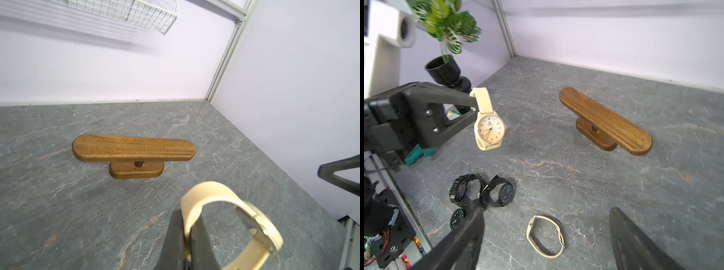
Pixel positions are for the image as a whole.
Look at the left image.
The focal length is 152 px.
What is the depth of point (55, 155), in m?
0.338
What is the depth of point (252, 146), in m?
0.647
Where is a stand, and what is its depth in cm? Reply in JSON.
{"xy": [134, 148], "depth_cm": 31.9}
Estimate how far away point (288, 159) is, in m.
0.603
